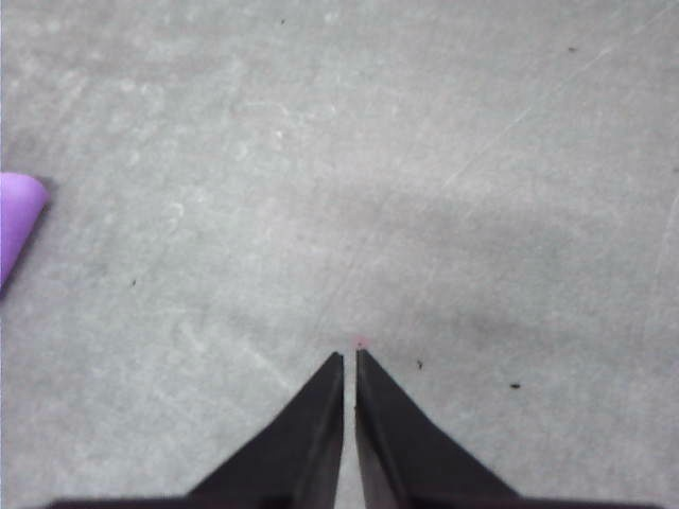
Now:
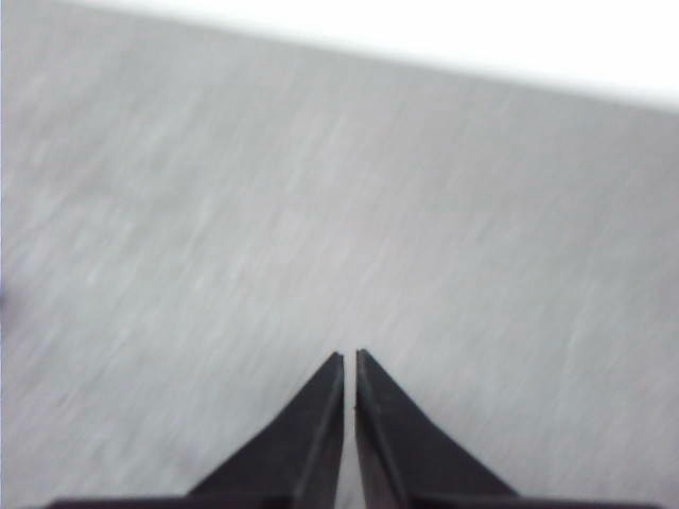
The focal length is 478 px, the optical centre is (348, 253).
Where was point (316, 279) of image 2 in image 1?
[370, 132]
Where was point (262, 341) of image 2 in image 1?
[317, 209]
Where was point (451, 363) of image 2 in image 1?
[530, 215]
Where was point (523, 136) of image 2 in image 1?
out of view
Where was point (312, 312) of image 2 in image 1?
[368, 171]
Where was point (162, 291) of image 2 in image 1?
[207, 162]
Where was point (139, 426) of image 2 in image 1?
[208, 302]
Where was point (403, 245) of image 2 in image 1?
[471, 78]
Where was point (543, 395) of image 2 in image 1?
[641, 243]
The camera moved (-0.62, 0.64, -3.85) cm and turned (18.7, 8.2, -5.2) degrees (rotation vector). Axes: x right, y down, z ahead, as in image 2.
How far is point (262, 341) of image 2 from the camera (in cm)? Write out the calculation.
Same point in image 1: (317, 209)
Lens distortion: small
Corrected for the turn = (317, 209) rotated by (-18.7, -8.2, 5.2) degrees = (242, 362)
Disparity in y = 362 - 341 = 21 px
Pixels from centre = 362 - 253 = 109 px
Depth = (focal length * move down - pixels from centre * move ahead) / disparity = (478 * 0.64 - 109 * (-3.85)) / 21 = (305.92 - (-419.65)) / 21 = 725.57 / 21 = 34.6 cm
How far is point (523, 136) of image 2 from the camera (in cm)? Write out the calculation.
Same point in image 1: out of view, so can't triangulate
Depth by eye: about 53.2 cm
